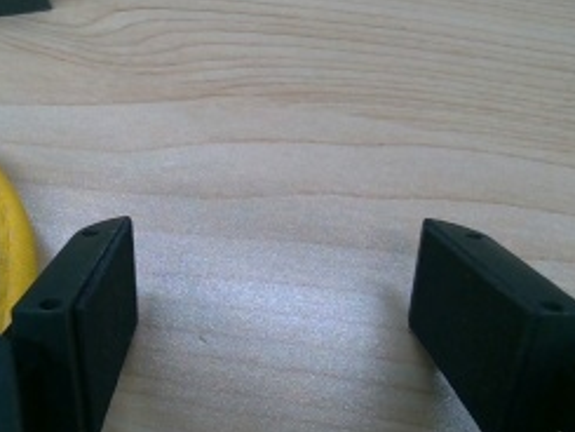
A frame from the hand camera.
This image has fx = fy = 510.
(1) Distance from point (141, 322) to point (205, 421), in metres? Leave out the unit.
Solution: 0.024
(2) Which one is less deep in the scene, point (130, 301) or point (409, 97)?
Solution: point (130, 301)
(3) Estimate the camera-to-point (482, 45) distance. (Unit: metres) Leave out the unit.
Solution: 0.158
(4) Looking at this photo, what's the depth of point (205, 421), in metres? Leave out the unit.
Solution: 0.096
